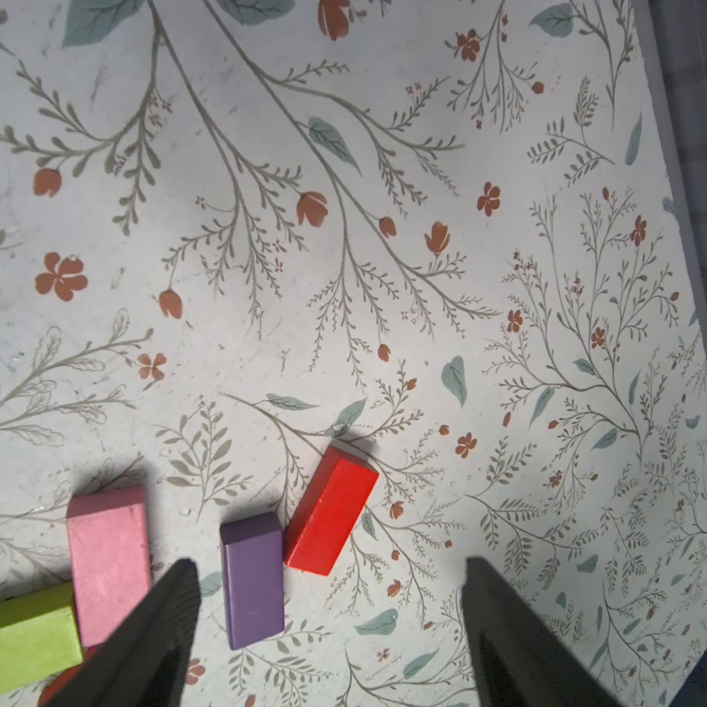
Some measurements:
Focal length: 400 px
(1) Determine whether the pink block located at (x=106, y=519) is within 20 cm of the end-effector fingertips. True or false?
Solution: True.
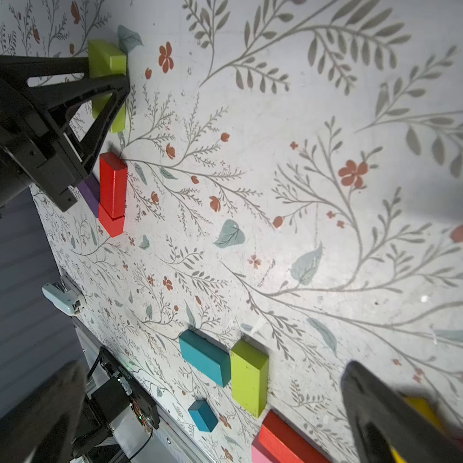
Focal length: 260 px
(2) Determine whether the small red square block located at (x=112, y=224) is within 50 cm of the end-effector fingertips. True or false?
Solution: True.
